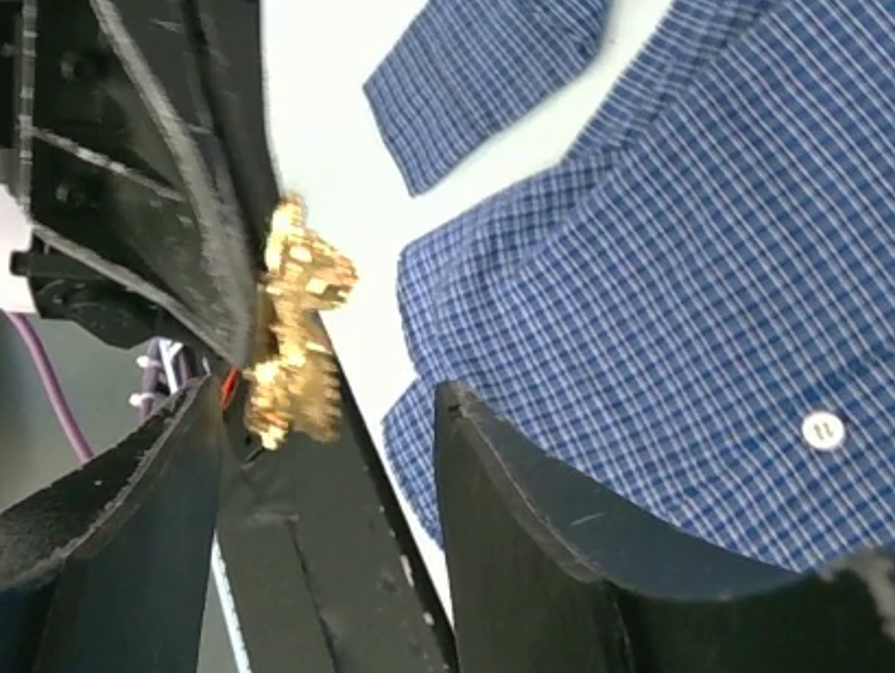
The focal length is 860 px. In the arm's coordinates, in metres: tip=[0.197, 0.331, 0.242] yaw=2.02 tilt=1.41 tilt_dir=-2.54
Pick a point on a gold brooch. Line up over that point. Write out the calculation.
Gold brooch: pixel (311, 280)
Where the gripper would land: (326, 395)
Error right in the image ~ 0.006 m
Error up in the image ~ 0.017 m
Image right, in the arm's axes = (cos(yaw), sin(yaw)) = (cos(2.02), sin(2.02)) = (-0.434, 0.901)
Image up, in the arm's axes = (-sin(yaw), cos(yaw)) = (-0.901, -0.434)
Move = error right * image right + error up * image up = 0.006 * (-0.434, 0.901) + 0.017 * (-0.901, -0.434) = (-0.018, -0.002) m
Target = tip + move = (0.197, 0.331) + (-0.018, -0.002) = (0.179, 0.329) m
Length of the move = sqrt((-0.018)**2 + (-0.002)**2) = 0.018 m
Lined up already (within 0.02 m)? 0.018 < 0.02, so yes
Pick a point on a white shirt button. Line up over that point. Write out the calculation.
White shirt button: pixel (826, 433)
Where the gripper would land: (326, 395)
Error right in the image ~ 0.025 m
Error up in the image ~ 0.037 m, ignoring height (the point only appears below the landing spot because of the viewpoint)
Image right, in the arm's axes = (cos(yaw), sin(yaw)) = (cos(2.02), sin(2.02)) = (-0.434, 0.901)
Image up, in the arm's axes = (-sin(yaw), cos(yaw)) = (-0.901, -0.434)
Move = error right * image right + error up * image up = 0.025 * (-0.434, 0.901) + 0.037 * (-0.901, -0.434) = (-0.044, 0.006) m
Target = tip + move = (0.197, 0.331) + (-0.044, 0.006) = (0.153, 0.337) m
Length of the move = sqrt((-0.044)**2 + 0.006**2) = 0.044 m
Lined up already (within 0.02 m)? 0.044 >= 0.02, so no
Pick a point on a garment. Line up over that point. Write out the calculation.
Garment: pixel (771, 239)
Where the gripper would land: (326, 395)
Error right in the image ~ 0.026 m
Error up in the image ~ 0.111 m
Image right, in the arm's axes = (cos(yaw), sin(yaw)) = (cos(2.02), sin(2.02)) = (-0.434, 0.901)
Image up, in the arm's axes = (-sin(yaw), cos(yaw)) = (-0.901, -0.434)
Move = error right * image right + error up * image up = 0.026 * (-0.434, 0.901) + 0.111 * (-0.901, -0.434) = (-0.111, -0.025) m
Target = tip + move = (0.197, 0.331) + (-0.111, -0.025) = (0.086, 0.306) m
Length of the move = sqrt((-0.111)**2 + (-0.025)**2) = 0.114 m
Lined up already (within 0.02 m)? 0.114 >= 0.02, so no
